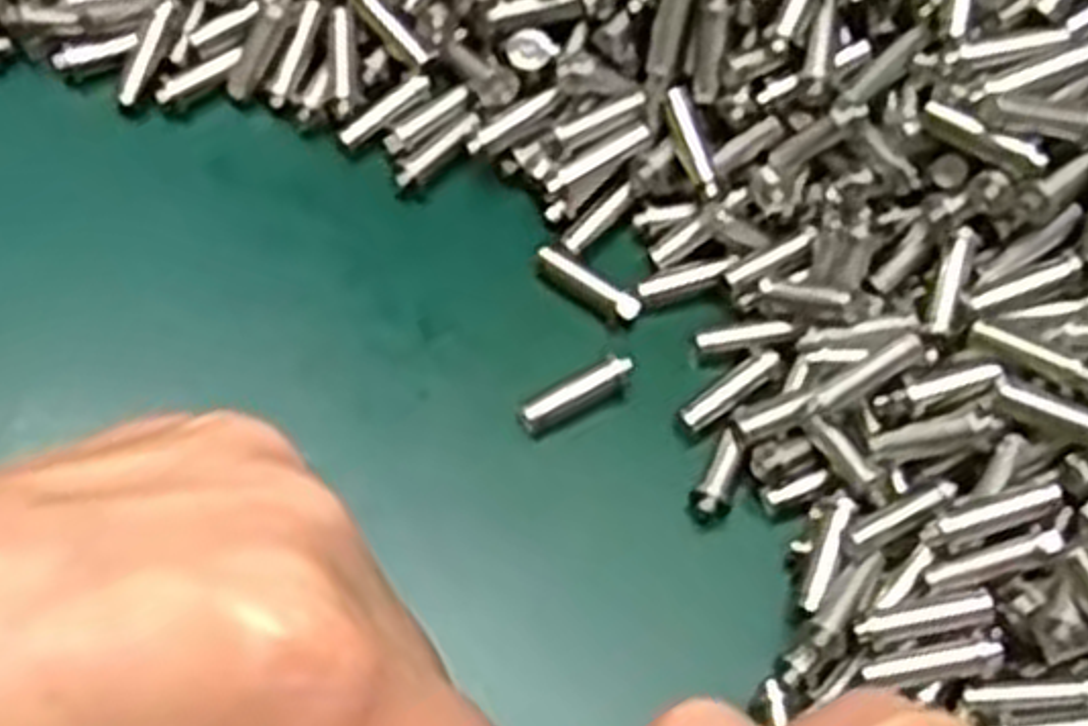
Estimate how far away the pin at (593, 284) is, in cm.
27.0
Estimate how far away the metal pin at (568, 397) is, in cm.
26.1
